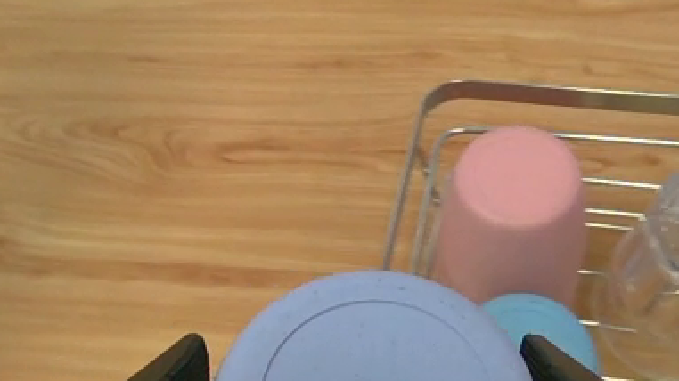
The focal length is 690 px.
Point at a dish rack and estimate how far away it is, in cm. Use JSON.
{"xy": [669, 107], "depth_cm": 32.9}
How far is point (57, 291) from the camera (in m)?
0.439
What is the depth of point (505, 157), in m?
0.292
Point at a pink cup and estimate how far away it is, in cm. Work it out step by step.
Position in the image: (517, 210)
Opposite edges: (441, 209), (584, 222)
Size in pixels = sqrt((584 - 441)^2 + (222 - 209)^2) = 144 px
True size: about 6.2 cm
Distance from the camera = focal length * true size / size in pixels = 690 * 6.2 / 144 = 29.7 cm
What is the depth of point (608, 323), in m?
0.351
